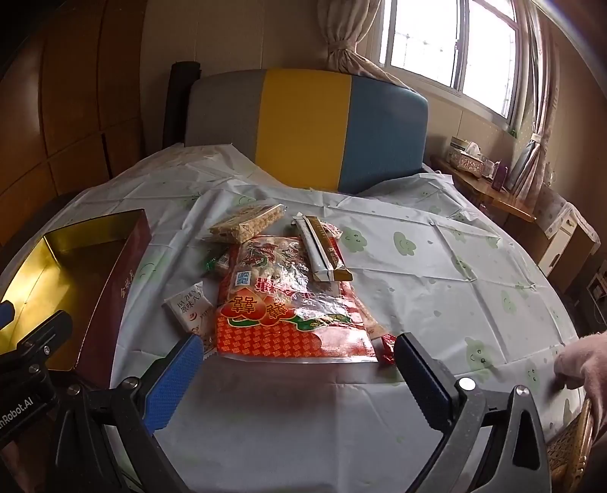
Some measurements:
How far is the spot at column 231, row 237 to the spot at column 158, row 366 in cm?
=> About 23.6 cm
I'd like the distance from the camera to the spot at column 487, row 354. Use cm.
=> About 21.7 cm
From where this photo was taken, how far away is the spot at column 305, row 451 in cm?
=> About 14.3 cm
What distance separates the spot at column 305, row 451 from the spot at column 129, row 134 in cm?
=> About 163.6 cm
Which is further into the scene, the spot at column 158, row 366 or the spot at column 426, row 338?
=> The spot at column 426, row 338
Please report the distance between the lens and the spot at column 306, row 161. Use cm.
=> About 93.1 cm
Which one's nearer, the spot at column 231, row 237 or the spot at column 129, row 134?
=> The spot at column 231, row 237
